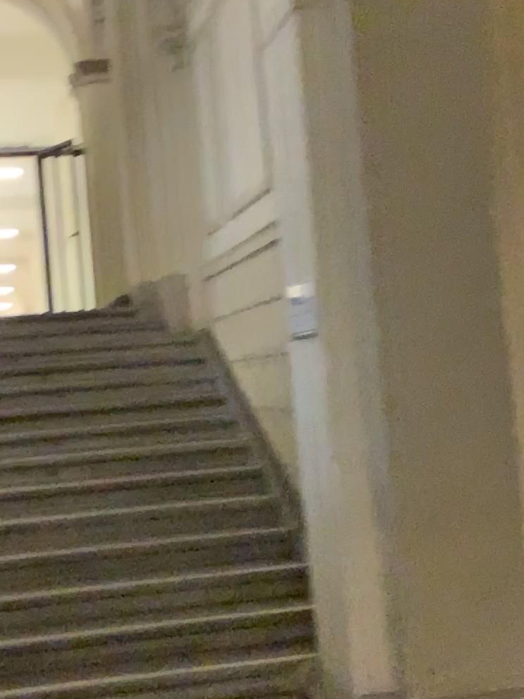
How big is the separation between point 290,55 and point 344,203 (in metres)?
0.68

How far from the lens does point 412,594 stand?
4574 mm

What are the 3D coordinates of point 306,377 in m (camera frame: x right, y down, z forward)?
(0.19, 0.12, 4.82)

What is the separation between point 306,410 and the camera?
191 inches

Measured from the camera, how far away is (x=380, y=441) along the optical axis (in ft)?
15.0

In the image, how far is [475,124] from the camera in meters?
4.73

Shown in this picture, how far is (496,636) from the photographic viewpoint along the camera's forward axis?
4658 mm

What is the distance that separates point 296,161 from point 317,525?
154 centimetres

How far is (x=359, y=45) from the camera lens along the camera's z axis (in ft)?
15.2

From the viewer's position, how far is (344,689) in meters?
4.68

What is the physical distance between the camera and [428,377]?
462cm

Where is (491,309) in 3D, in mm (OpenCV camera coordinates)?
(939, -167, 4713)

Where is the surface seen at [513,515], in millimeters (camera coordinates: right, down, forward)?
(1014, 671, 4697)

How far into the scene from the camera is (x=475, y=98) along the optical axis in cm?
475
